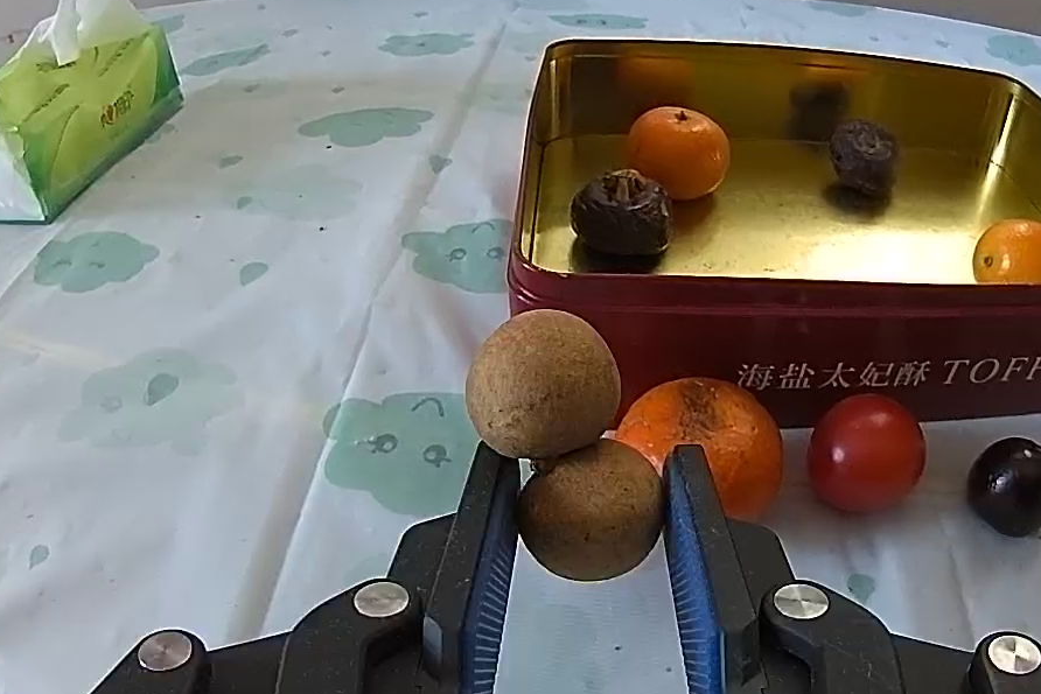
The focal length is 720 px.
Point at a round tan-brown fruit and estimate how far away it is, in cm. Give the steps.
Position in the image: (589, 509)
Edge pixels: (524, 542), (662, 486)
Size in pixels = √((662 − 524)² + (542 − 486)²) = 149 px
Actual size ≈ 2.4 cm
Depth = focal length × actual size / size in pixels = 720 × 2.4 / 149 = 11.6 cm
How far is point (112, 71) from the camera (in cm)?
31.8
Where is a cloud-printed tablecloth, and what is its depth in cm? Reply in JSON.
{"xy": [0, 421], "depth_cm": 18.5}
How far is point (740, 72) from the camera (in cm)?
31.9
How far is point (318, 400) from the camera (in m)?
0.205
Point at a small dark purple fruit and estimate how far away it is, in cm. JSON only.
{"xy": [1014, 485], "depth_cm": 15.8}
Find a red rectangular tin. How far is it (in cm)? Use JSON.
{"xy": [864, 345], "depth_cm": 18.1}
